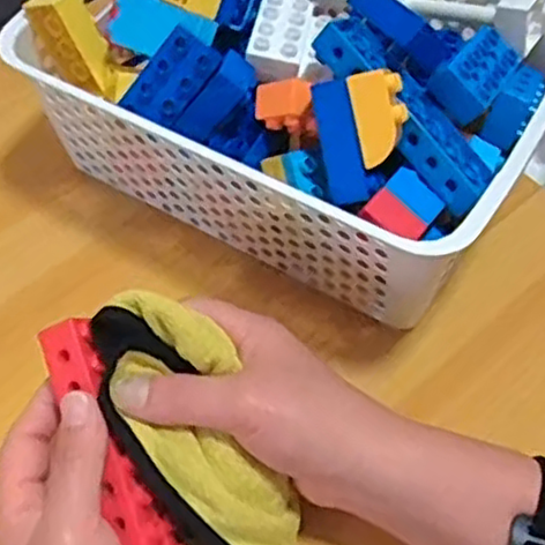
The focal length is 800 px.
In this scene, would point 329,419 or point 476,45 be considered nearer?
point 329,419

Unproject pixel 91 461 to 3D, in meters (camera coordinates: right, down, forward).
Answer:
(-0.079, 0.082, 0.358)

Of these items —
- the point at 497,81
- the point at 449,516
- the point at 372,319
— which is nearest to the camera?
the point at 449,516

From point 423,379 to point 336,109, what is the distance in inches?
7.04

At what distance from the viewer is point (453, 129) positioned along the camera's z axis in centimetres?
44.1

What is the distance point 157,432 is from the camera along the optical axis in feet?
1.22

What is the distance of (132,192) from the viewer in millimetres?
533

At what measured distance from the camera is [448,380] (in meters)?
0.48

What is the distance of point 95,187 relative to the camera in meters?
0.56

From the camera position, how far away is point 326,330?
0.49m

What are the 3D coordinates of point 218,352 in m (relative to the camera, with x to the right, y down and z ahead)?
(-0.025, 0.037, 0.373)

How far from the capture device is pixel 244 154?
1.474 feet

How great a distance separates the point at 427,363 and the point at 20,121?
0.33 metres

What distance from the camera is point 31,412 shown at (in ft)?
1.29

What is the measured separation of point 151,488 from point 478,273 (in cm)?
24.4

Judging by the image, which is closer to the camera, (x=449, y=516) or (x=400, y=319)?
(x=449, y=516)

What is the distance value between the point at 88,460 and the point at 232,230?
0.18m

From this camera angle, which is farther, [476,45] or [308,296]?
[308,296]

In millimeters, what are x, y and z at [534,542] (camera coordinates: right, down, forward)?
(115, 119, 356)

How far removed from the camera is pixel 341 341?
1.607ft

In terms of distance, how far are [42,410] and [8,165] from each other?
23.2 centimetres

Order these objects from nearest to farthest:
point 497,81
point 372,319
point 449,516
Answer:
point 449,516 → point 497,81 → point 372,319

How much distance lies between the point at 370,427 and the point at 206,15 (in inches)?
10.16
